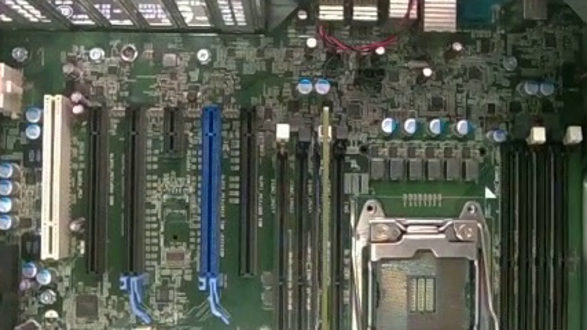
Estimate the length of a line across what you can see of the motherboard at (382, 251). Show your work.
Actual span: about 30.4 cm
Endpoints: (24, 264), (579, 245)
Apparent span = sqrt((579 - 24)^2 + (264 - 245)^2) = 555 px
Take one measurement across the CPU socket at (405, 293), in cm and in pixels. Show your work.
Actual span: about 7.7 cm
Endpoints: (352, 293), (490, 293)
Apparent span = 490 - 352 = 138 px
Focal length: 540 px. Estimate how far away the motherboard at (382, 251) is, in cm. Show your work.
Depth = focal length * actual span / apparent span = 540 * 30.4 / 555 = 29.6 cm
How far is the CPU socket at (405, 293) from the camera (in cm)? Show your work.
Depth = focal length * actual span / apparent span = 540 * 7.7 / 138 = 30.1 cm
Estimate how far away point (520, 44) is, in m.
0.305
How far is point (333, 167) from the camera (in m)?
0.299
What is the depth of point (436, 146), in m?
0.301
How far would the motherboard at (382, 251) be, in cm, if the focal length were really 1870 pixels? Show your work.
Depth = focal length * actual span / apparent span = 1870 * 30.4 / 555 = 102.4 cm
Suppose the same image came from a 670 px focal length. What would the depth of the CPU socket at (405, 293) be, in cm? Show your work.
Depth = focal length * actual span / apparent span = 670 * 7.7 / 138 = 37.4 cm
